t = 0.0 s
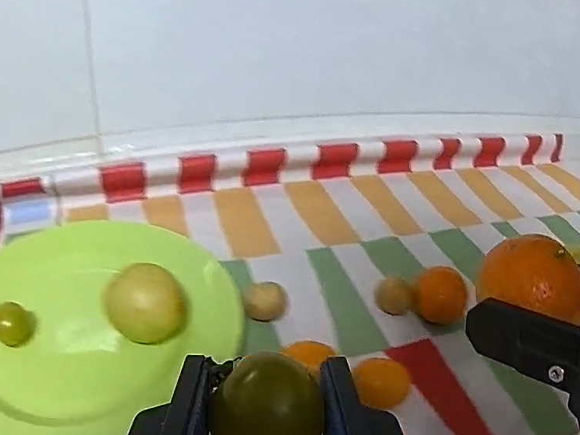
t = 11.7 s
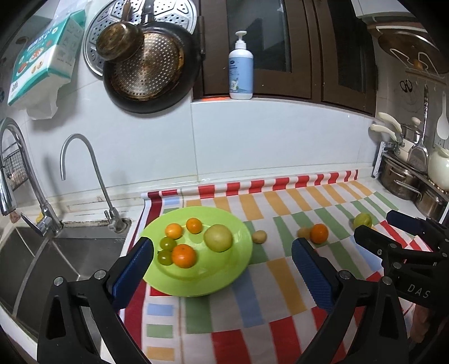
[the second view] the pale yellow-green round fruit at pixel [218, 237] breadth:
0.048 m.
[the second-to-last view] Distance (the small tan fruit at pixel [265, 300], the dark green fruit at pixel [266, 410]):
0.213 m.
